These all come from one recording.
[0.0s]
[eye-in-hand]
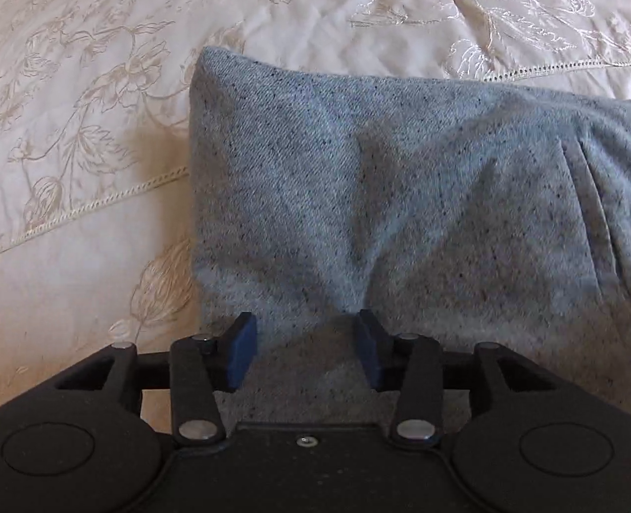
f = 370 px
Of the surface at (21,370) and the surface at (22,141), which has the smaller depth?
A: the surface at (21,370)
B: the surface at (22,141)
A
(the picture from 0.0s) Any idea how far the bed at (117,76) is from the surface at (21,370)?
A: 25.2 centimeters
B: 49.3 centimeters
A
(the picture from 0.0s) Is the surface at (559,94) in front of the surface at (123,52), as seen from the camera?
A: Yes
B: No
A
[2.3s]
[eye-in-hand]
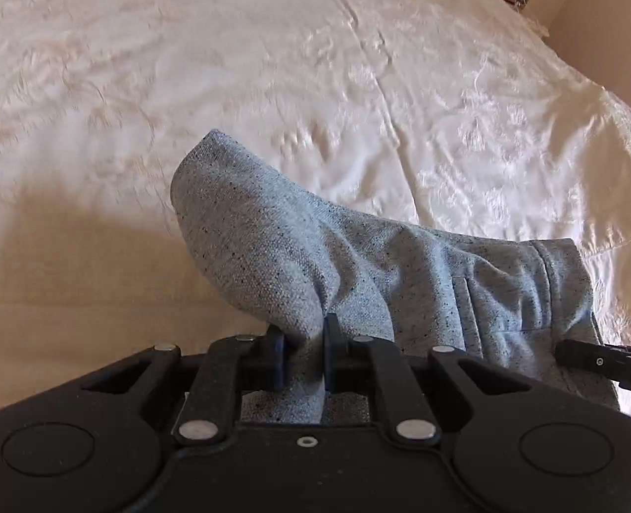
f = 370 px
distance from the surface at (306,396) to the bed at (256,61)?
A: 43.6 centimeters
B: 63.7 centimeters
A
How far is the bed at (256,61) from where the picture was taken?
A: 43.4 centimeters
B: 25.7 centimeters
A
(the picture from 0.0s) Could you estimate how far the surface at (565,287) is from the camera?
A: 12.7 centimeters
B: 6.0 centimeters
A
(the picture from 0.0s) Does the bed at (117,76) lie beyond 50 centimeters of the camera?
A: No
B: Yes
A
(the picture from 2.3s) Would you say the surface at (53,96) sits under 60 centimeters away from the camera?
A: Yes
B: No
A
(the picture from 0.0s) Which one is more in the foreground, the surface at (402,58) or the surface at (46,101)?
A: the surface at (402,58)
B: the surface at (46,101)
A
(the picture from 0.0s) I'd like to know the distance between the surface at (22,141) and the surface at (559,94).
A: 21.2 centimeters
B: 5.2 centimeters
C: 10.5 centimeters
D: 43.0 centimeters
D
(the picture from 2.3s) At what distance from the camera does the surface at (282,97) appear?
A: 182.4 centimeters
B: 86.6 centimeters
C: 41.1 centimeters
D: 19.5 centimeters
C
